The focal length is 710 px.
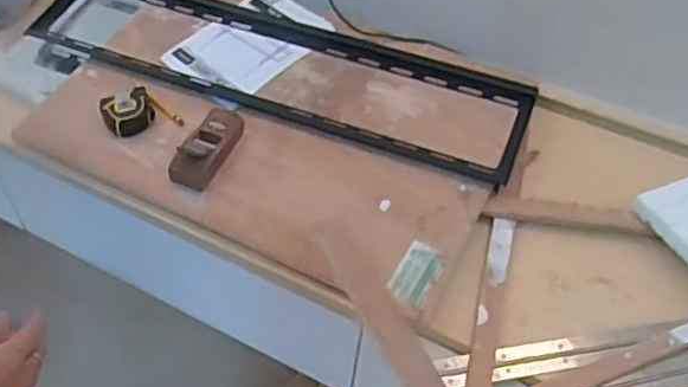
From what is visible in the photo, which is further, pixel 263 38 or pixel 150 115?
pixel 263 38

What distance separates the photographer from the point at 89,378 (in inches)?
55.25

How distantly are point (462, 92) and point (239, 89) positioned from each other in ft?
0.92

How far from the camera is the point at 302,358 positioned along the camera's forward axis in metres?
0.93

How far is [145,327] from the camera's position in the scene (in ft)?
4.72

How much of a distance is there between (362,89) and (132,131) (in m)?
0.29

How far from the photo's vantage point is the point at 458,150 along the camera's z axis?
858mm

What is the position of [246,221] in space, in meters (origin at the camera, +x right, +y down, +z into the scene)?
(-0.109, 0.032, 0.785)

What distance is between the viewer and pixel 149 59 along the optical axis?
0.92 metres

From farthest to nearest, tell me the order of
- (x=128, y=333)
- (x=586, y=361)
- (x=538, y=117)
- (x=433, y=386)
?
(x=128, y=333) > (x=538, y=117) > (x=586, y=361) > (x=433, y=386)

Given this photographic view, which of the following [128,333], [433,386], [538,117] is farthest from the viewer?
[128,333]

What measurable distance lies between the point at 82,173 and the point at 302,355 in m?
0.37

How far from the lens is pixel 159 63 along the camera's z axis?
920 millimetres

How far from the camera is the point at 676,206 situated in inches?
31.80

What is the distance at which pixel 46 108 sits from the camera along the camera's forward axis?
2.807 ft

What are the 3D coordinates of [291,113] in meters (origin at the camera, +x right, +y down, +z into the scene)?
(-0.065, -0.099, 0.881)

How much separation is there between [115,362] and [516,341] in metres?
0.96

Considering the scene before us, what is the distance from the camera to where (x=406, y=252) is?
0.77 metres

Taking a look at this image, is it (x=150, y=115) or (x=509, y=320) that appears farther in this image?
(x=150, y=115)

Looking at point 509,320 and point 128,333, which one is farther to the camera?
point 128,333

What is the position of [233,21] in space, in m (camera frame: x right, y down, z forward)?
(-0.152, -0.235, 0.974)

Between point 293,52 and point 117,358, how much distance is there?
819 millimetres

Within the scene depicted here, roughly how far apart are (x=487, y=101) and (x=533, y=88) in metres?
0.06
